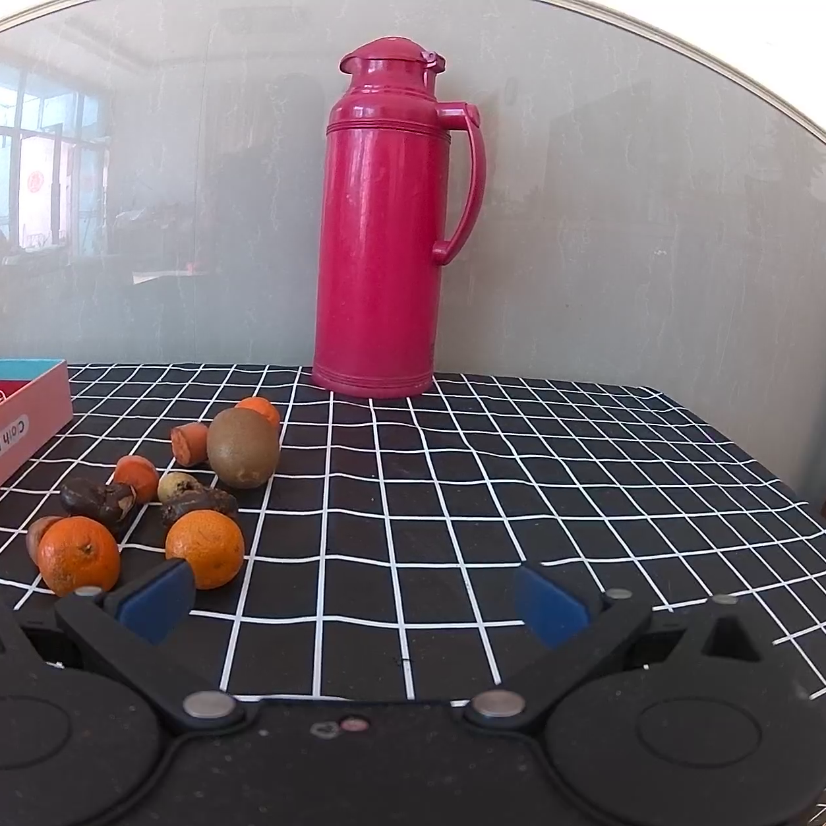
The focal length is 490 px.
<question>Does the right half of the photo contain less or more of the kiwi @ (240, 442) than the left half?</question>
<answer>Less.</answer>
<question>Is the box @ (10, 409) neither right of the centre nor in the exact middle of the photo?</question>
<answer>Yes.</answer>
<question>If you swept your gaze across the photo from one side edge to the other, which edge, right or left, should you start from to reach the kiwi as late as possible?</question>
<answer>Right.</answer>
